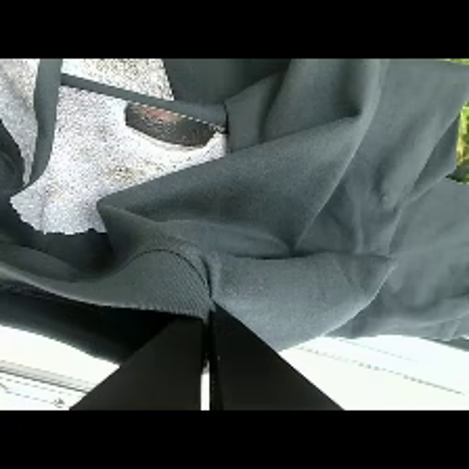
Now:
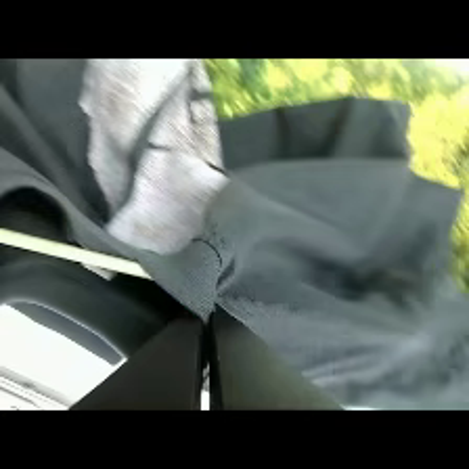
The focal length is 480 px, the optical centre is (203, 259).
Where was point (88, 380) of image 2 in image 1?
[58, 354]
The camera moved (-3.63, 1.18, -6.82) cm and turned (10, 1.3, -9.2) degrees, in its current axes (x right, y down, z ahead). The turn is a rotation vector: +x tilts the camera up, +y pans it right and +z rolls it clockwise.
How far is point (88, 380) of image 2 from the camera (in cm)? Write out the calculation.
Match in image 1: (58, 354)
Lens distortion: small
Corrected for the turn = (58, 354) rotated by (-10, -1.3, 9.2) degrees = (18, 418)
Parallax in x = 18 - 88 = -70 px
Pixels from centre = 18 - 203 = -185 px
Depth = (focal length · move right - pixels from centre · move ahead) / parallax = (480 · (-3.63) - (-185) · (-6.82)) / (-70) = (-1742.4 - 1261.7) / (-70) = -3004.1 / (-70) = 42.9 cm
